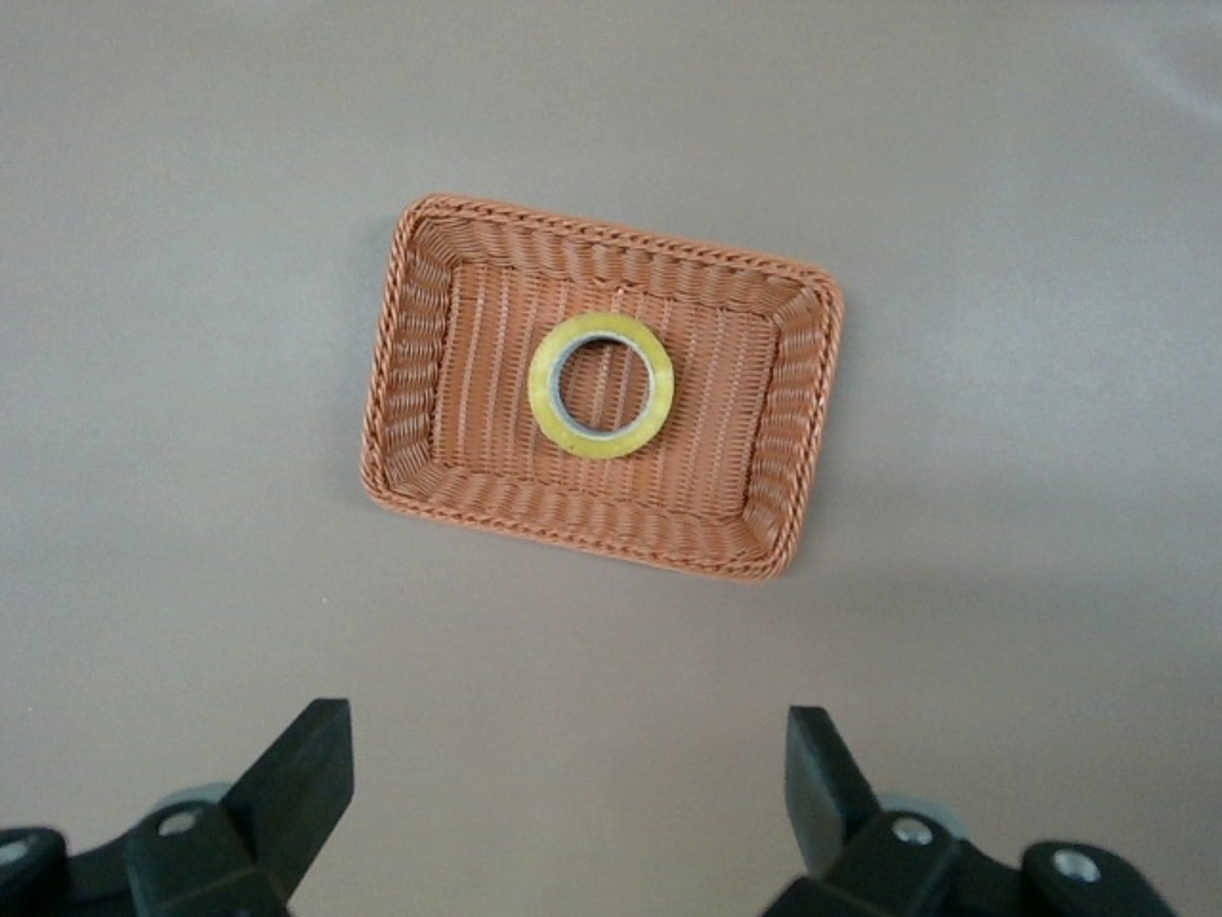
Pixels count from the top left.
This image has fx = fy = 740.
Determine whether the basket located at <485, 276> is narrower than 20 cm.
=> no
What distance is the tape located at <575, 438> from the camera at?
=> 58.6 cm
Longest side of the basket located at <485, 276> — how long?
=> 34.6 cm
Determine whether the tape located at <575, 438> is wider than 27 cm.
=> no
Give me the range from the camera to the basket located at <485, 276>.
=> 61.6 cm
